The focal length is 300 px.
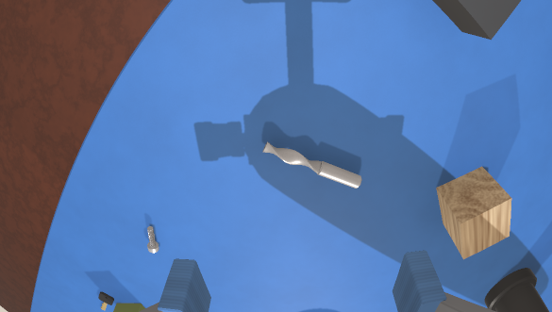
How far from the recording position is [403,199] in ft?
0.78

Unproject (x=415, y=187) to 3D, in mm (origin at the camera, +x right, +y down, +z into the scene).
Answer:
(118, 26, 232)

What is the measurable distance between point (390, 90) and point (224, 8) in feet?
0.41

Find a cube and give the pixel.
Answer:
(475,211)

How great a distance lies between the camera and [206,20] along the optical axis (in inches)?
6.88

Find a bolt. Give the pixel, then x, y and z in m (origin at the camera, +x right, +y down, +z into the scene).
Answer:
(152,243), at (-0.121, 0.083, 0.262)

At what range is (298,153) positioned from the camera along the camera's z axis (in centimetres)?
21.3

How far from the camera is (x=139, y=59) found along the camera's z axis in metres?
0.19

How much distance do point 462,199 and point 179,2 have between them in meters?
0.26

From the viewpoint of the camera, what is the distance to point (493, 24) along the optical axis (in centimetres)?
13.1

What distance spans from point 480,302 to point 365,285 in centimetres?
22.4

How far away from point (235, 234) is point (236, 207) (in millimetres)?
31

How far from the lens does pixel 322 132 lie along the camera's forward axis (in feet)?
0.69

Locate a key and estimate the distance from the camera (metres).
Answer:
[106,300], 0.334 metres

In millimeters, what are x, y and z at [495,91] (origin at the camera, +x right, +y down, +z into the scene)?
(173, -53, 186)

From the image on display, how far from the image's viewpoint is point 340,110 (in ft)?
0.66

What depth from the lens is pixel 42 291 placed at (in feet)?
1.17
